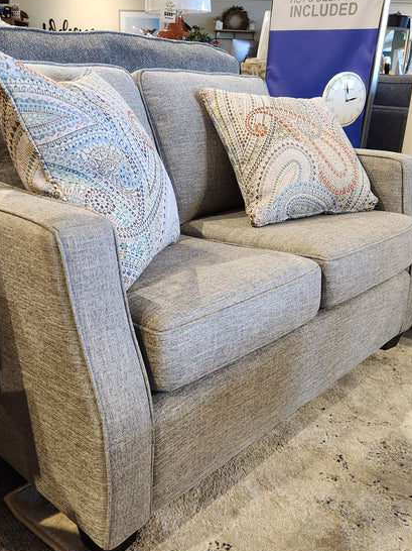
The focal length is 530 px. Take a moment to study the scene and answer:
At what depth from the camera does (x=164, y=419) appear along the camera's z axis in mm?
948

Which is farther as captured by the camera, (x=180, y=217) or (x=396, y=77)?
(x=396, y=77)

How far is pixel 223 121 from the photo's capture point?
63.0 inches

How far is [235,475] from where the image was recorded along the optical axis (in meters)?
1.22

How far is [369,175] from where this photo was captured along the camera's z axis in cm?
182

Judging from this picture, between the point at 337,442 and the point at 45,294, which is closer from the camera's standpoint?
the point at 45,294

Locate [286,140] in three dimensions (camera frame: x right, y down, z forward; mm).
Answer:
(239, -398, 1582)

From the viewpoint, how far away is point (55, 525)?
104 centimetres

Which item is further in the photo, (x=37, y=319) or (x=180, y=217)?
(x=180, y=217)

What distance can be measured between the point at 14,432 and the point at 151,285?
39cm

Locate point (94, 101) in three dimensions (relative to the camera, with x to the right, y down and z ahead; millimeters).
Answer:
(-231, -358, 1098)

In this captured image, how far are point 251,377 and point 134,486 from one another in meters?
0.36

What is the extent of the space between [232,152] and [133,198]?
0.59 meters

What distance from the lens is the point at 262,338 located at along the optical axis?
3.66ft

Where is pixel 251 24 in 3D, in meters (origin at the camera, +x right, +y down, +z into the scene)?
(0.69, -3.80, 8.15)

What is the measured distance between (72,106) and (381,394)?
1.18 meters

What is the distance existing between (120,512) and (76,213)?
51 centimetres

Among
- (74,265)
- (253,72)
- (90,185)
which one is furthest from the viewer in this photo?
(253,72)

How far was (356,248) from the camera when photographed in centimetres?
140

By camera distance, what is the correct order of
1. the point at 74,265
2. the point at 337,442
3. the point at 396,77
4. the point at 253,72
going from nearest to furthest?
1. the point at 74,265
2. the point at 337,442
3. the point at 396,77
4. the point at 253,72

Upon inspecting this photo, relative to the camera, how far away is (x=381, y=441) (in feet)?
4.48

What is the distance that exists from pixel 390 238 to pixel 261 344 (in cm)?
64

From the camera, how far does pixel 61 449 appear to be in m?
0.91
